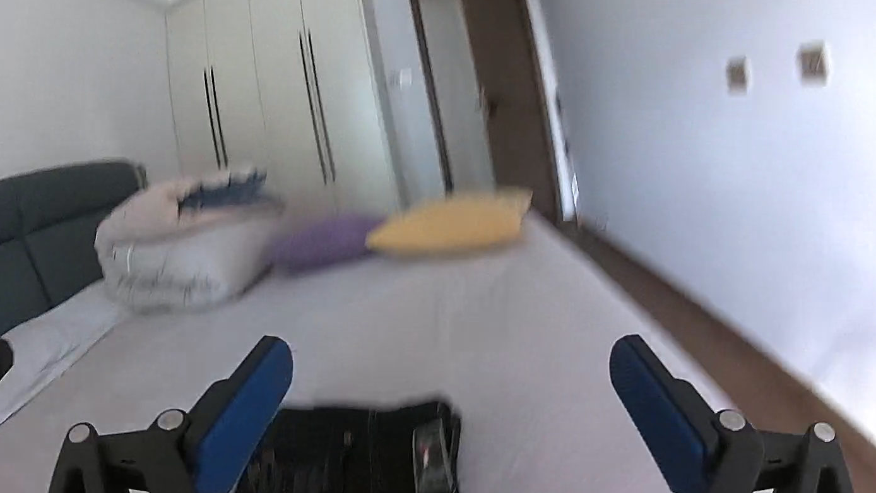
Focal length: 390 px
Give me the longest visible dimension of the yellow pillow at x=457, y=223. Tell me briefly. About 42.0 centimetres.
